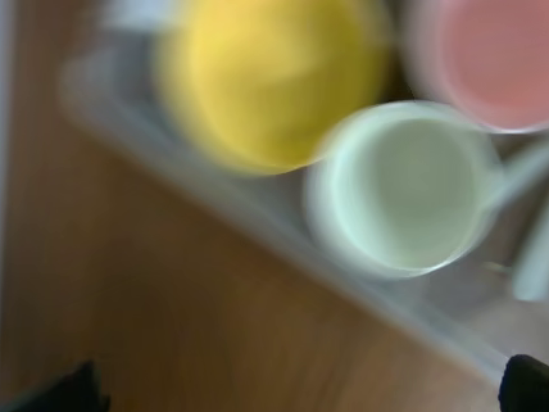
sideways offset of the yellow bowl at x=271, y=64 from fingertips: Left by 2.3 cm.
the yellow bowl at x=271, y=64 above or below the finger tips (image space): Above.
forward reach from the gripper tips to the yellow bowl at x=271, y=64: 21.2 cm.
